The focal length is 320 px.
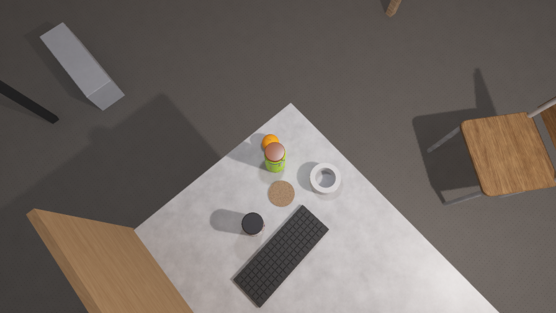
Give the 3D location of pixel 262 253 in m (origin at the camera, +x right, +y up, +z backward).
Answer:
(-0.054, -0.342, -1.131)

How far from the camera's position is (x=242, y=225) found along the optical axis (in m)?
1.069

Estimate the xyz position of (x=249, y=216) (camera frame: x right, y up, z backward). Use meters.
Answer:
(-0.095, -0.201, -1.078)

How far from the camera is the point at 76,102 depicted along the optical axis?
237.7 centimetres

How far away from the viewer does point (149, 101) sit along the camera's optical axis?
7.797 feet

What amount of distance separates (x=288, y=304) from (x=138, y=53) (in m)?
2.221

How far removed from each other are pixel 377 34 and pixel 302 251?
2.040m

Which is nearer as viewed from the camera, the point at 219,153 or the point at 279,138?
the point at 279,138

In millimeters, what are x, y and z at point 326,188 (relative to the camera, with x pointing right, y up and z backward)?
(177, -116, -1168)

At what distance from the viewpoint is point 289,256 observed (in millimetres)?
1128

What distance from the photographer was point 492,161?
5.723ft

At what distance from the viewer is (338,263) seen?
3.726ft

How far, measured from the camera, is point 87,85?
2177 mm

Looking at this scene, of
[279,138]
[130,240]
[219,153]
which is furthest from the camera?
[219,153]

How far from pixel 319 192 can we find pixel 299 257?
9.49 inches

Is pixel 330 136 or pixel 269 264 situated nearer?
pixel 269 264

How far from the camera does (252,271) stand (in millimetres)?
1116

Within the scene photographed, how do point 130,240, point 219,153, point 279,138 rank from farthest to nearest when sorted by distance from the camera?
point 219,153 → point 279,138 → point 130,240

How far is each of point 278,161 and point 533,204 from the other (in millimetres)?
2004

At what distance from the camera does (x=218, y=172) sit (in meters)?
1.237

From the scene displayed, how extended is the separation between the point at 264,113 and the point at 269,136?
3.773 ft

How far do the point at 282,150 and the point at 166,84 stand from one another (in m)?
1.652

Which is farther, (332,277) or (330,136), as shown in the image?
(330,136)
